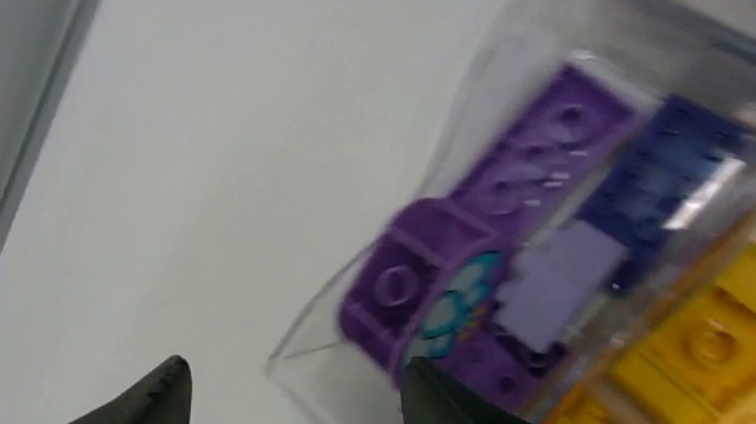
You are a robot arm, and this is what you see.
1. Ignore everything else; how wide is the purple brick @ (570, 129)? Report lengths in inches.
For the purple brick @ (570, 129), the width is 1.2 in.
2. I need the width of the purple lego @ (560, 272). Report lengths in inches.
A gripper closing on the purple lego @ (560, 272) needs an opening of about 1.0 in.
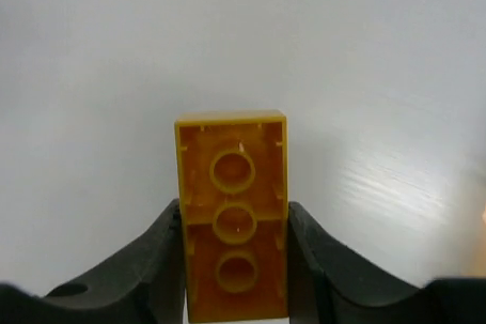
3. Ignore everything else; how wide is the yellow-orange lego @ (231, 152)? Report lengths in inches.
For the yellow-orange lego @ (231, 152), the width is 1.3 in.
